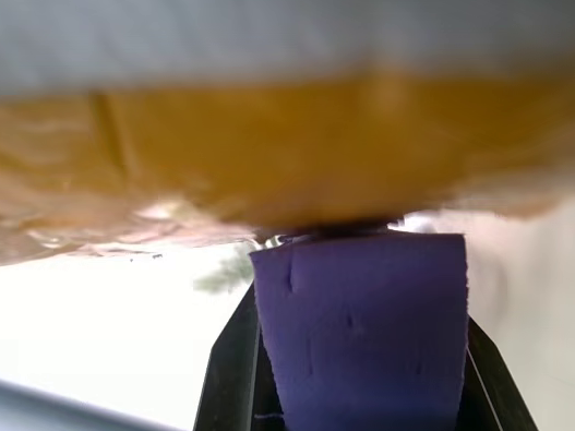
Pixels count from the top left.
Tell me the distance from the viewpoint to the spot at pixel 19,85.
around 44 millimeters

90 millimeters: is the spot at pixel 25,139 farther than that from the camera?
no

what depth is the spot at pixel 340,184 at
around 51 millimeters

